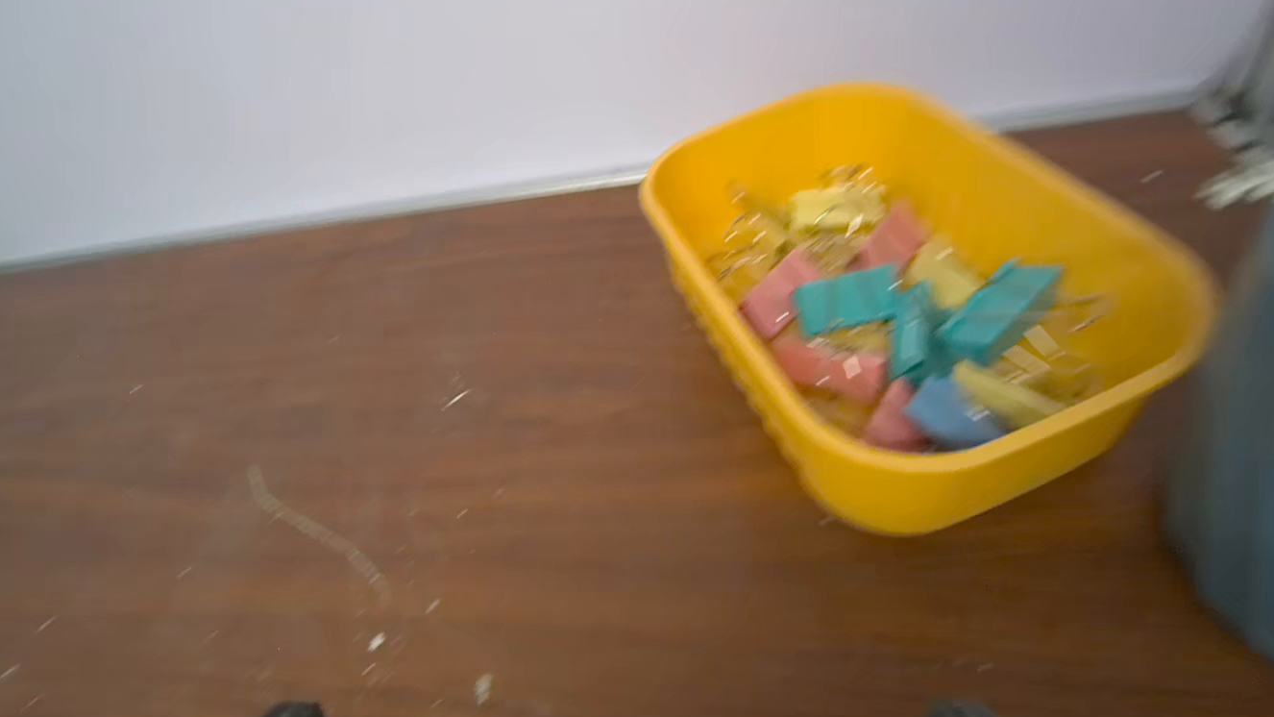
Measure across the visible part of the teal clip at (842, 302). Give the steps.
Actual span ≈ 4.9 cm
Edge pixels: (798, 312), (897, 290)
Span in pixels = √((897 − 798)² + (312 − 290)²) = 101 px
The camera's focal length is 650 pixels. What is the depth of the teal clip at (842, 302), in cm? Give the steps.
Depth = focal length × actual span / span in pixels = 650 × 4.9 / 101 = 31.5 cm
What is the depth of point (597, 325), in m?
0.403
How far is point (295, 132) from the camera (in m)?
0.507
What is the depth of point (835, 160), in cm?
39.4
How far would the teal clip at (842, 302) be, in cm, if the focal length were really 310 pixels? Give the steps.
Depth = focal length × actual span / span in pixels = 310 × 4.9 / 101 = 15.0 cm
